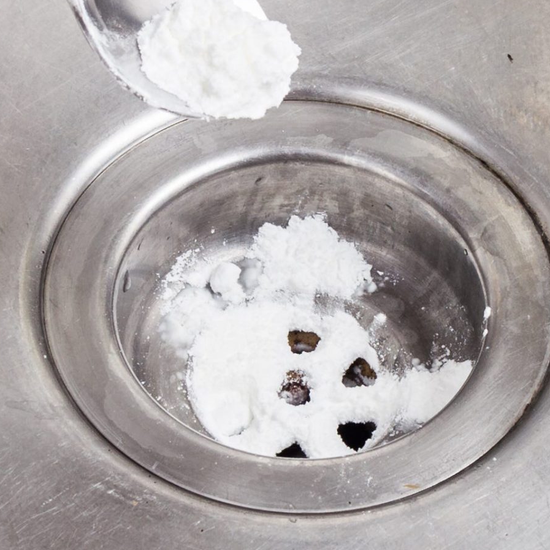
> What's the camera depth reading for the sink rim seen at (271, 140)?
45.1 cm
> The drain opening seen at (293, 331) is how far from the camera?
45.6 cm
> Length of the straight line joining the baking soda pile seen at (292, 347) and the sink rim seen at (271, 140)?
4.6 cm
